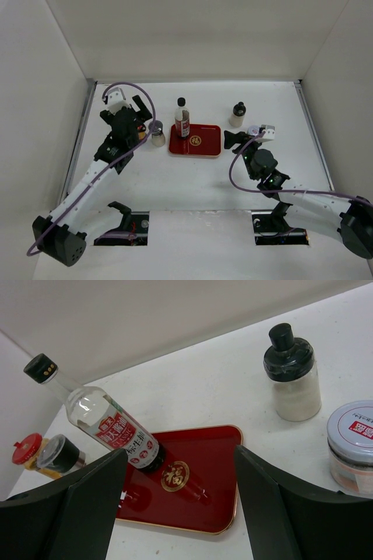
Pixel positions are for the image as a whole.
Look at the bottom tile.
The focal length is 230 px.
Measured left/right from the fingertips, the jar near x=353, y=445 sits 152 millimetres to the right.
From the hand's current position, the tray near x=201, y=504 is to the right.
